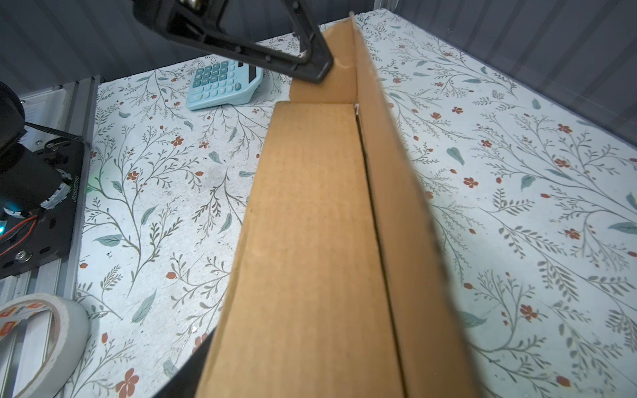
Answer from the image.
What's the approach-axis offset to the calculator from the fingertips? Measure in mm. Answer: roughly 380 mm
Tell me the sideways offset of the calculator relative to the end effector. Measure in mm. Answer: left by 151 mm
